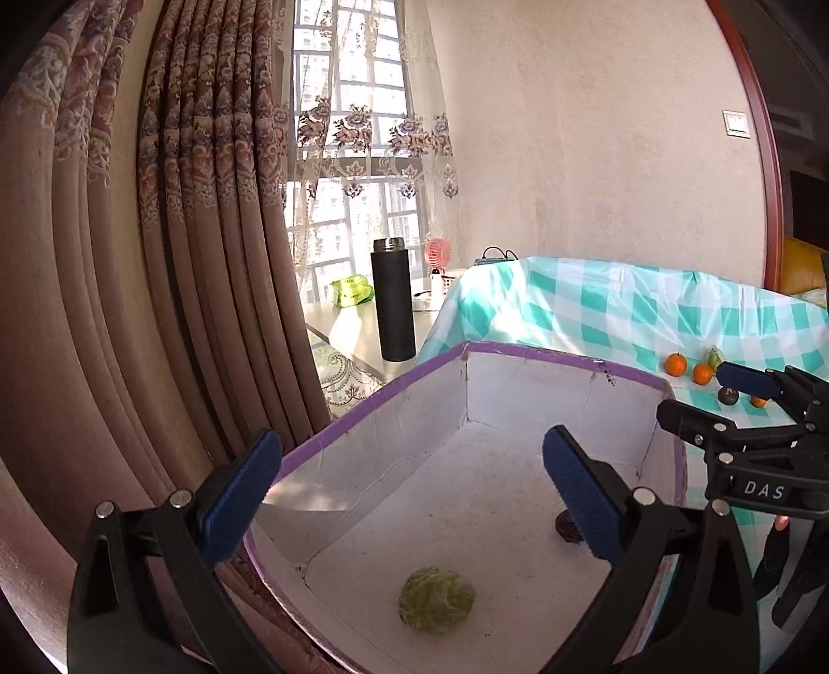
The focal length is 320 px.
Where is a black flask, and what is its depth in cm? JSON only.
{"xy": [392, 302], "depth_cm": 54.7}
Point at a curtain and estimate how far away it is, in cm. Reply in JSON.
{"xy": [208, 259], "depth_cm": 57.9}
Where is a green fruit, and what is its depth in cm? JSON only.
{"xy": [436, 599], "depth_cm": 17.3}
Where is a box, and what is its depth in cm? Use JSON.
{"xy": [518, 395], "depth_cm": 36.5}
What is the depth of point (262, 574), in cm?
12.9
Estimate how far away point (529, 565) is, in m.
0.21
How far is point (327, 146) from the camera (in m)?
0.92
